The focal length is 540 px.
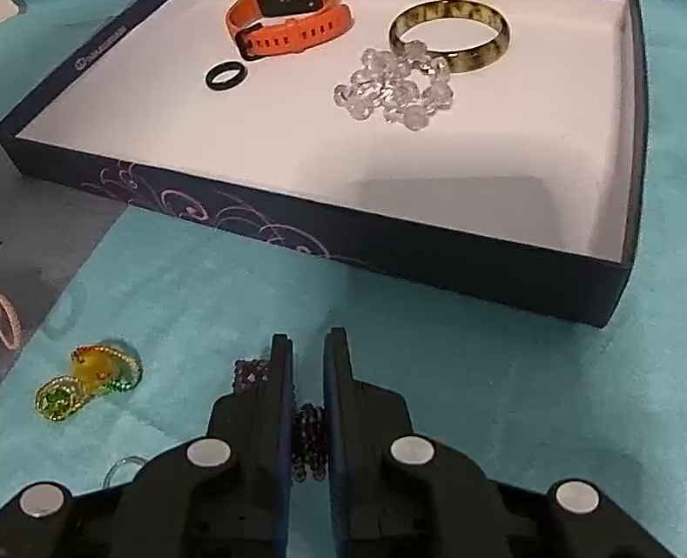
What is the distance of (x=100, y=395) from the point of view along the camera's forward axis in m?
0.167

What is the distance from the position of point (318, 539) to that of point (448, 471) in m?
0.069

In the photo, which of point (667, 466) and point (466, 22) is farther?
point (466, 22)

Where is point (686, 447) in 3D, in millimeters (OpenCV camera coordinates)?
(96, 50, 122)

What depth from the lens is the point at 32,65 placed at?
34.5 centimetres

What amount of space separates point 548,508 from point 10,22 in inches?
24.59

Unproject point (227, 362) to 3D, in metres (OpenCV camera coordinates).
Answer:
(-0.037, 0.027, 0.168)

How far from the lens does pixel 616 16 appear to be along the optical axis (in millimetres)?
228

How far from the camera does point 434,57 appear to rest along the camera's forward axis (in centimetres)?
22.2

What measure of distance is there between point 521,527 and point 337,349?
0.053 m

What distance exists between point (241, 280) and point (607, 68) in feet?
0.632

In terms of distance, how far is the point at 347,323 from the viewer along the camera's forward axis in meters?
0.169

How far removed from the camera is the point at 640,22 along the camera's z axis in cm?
18.7

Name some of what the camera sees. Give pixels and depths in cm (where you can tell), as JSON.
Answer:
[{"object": "clear bead bracelet", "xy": [396, 91]}, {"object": "pink cord bracelet", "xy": [9, 318]}, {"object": "dark blue tray", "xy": [387, 257], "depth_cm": 16.6}, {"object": "gold bangle", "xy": [453, 36]}, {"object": "orange watch", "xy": [292, 17]}, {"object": "dark purple beaded bracelet", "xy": [309, 440]}]

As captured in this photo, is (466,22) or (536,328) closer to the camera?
(536,328)

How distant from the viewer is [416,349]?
0.159 metres

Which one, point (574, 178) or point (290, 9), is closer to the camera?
point (574, 178)

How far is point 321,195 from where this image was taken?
0.663ft
